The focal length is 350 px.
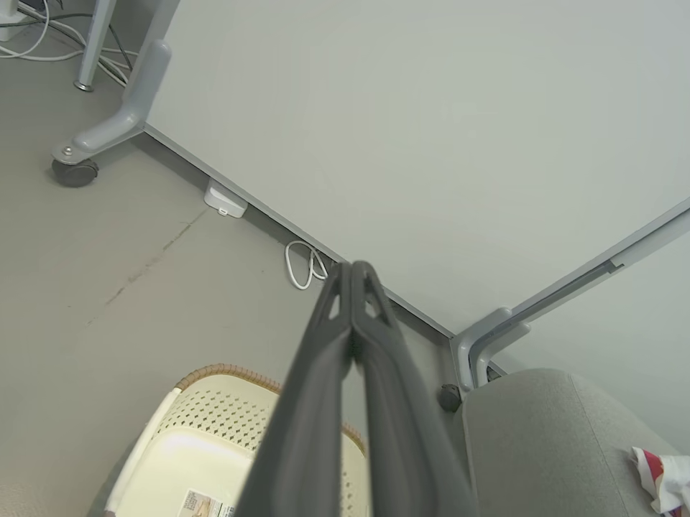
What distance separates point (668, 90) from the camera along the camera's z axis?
1.793 ft

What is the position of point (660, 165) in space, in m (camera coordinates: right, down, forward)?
(0.607, -0.179, 0.621)

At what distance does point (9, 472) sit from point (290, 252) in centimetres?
60.4

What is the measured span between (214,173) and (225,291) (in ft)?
0.879

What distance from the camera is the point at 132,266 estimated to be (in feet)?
1.967

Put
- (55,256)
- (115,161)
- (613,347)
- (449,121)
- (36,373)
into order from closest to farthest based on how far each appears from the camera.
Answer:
(36,373) → (55,256) → (449,121) → (115,161) → (613,347)

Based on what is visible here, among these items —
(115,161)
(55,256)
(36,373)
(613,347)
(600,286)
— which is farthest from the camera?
(613,347)

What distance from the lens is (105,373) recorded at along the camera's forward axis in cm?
48.4

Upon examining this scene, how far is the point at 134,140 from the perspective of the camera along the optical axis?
77.8 centimetres

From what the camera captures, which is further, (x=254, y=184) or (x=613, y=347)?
(x=613, y=347)

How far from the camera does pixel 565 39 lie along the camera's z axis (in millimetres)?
529

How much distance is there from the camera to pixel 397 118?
0.643m

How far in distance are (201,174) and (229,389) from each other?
0.576 m

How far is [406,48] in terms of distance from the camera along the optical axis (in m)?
0.571

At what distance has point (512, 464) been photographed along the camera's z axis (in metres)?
0.562

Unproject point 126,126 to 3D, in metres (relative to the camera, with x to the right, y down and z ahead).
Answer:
(-0.426, -0.257, 0.677)

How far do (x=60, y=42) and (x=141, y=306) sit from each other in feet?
2.452

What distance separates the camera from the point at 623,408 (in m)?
0.622

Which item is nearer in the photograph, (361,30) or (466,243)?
(361,30)

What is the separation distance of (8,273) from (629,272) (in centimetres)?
116.0

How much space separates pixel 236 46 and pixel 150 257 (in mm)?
406

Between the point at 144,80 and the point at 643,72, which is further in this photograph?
the point at 144,80

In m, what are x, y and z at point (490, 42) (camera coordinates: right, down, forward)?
(0.240, -0.358, 0.547)
